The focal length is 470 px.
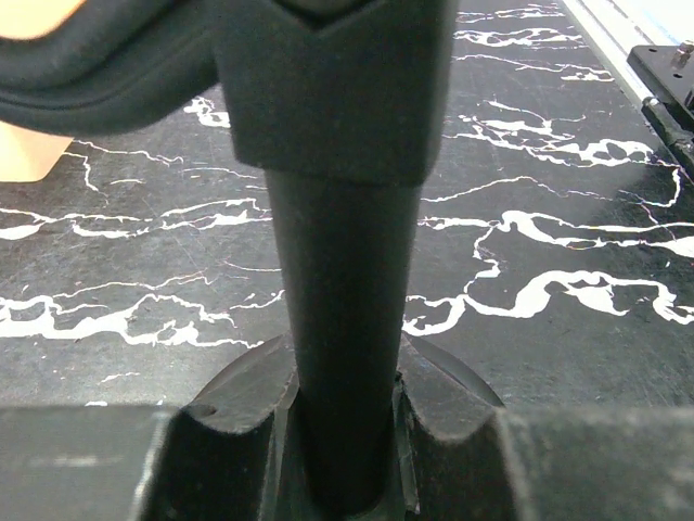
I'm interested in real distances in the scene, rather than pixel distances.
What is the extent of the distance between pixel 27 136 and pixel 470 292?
226 millimetres

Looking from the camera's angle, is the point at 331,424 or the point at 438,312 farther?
the point at 438,312

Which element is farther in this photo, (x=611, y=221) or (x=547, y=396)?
(x=611, y=221)

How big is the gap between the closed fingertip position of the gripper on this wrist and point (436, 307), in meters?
0.054

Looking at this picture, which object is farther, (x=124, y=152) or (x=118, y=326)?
(x=124, y=152)

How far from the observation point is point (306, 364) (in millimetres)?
74

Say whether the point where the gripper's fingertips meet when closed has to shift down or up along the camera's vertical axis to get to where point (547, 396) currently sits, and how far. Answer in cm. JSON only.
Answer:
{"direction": "down", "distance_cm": 2.9}

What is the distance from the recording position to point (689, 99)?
282 millimetres

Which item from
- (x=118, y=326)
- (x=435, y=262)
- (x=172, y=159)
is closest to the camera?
(x=118, y=326)

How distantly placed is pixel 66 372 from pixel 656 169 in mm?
296

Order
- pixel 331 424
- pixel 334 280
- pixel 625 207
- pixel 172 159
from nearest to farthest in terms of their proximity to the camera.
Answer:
pixel 334 280 < pixel 331 424 < pixel 625 207 < pixel 172 159

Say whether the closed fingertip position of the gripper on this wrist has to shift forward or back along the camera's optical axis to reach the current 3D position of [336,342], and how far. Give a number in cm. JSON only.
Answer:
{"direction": "back", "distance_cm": 8.0}

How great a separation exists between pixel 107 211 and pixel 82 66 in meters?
0.201

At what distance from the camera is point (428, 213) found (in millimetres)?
227

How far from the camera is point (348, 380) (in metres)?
0.075

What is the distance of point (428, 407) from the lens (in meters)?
0.074

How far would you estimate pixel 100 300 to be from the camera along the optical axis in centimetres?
19.2

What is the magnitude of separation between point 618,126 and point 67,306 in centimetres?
30.9

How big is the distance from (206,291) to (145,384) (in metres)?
0.044

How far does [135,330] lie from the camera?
0.182 metres

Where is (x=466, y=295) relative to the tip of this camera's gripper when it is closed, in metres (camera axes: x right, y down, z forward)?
(0.049, -0.005, 0.044)

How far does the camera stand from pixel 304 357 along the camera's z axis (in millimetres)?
73

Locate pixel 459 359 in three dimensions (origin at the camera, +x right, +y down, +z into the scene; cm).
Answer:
(4.2, 3.7, 17.3)

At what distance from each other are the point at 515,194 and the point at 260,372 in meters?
0.186

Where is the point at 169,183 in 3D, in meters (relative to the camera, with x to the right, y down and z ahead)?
(-0.091, -0.039, 0.242)

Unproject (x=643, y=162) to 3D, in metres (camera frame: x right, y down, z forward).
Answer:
(0.165, -0.055, 0.256)

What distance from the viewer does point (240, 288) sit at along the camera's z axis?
19.6cm
